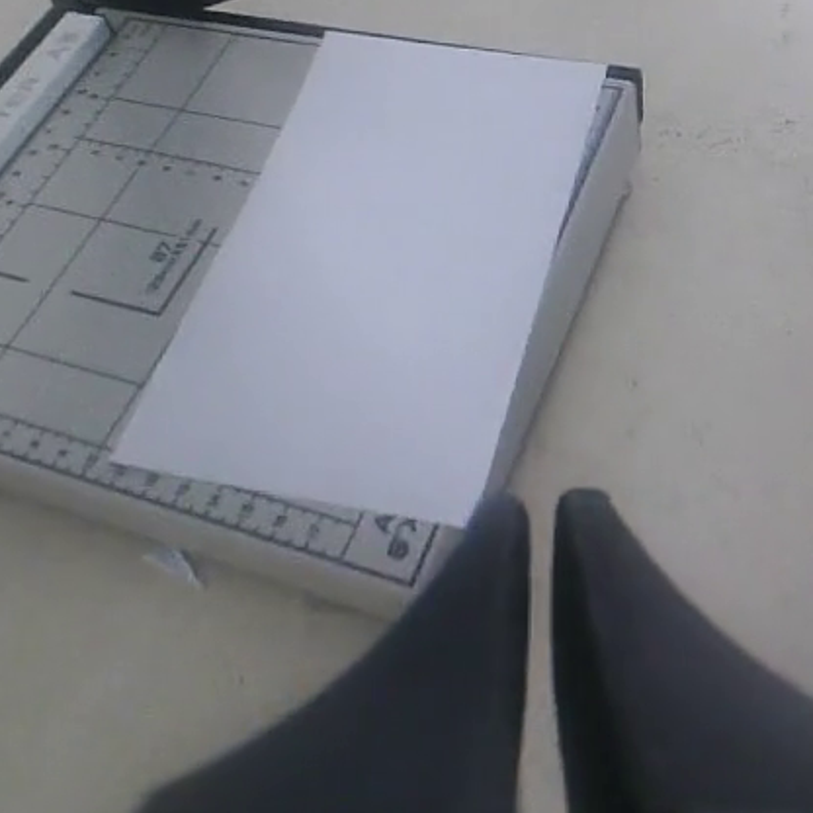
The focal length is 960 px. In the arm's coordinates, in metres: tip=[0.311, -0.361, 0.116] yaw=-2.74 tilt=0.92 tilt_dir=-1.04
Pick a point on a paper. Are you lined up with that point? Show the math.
Paper: pixel (337, 370)
Where the gripper would land, going straight down: (633, 768)
Gap right in the image ≈ -0.076 m
Gap up in the image ≈ 0.100 m
Image right, in the arm's axes = (cos(yaw), sin(yaw)) = (cos(-2.74), sin(-2.74)) = (-0.920, -0.391)
Image up, in the arm's axes = (-sin(yaw), cos(yaw)) = (0.391, -0.920)
Move = gap right * image right + gap up * image up = -0.076 * (-0.920, -0.391) + 0.100 * (0.391, -0.920) = (0.109, -0.062) m
New position = tip + move = (0.311, -0.361) + (0.109, -0.062) = (0.420, -0.423) m
Distance to move = sqrt(0.109^2 + (-0.062)^2) = 0.125 m
Lined up (within 0.02 m)? 0.125 >= 0.02, so no
